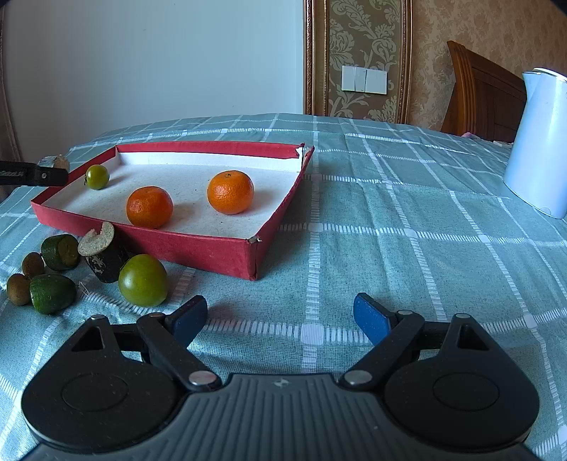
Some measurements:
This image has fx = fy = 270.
Set the gripper width for the orange near 231,189: how wide is it? No need to be exact.
4 cm
Please tell me whether the orange near 231,189 or the green tomato near 142,281 is farther from the camera.
the orange
